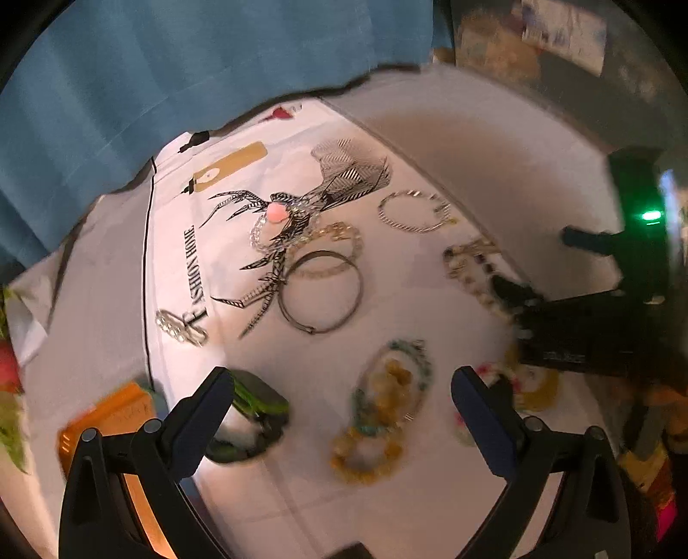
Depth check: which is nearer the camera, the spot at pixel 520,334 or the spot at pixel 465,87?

spot at pixel 520,334

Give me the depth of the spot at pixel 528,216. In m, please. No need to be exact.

0.20

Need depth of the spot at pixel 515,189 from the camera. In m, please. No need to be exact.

0.22

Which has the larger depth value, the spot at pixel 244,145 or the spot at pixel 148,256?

spot at pixel 244,145

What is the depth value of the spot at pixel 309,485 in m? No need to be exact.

0.14

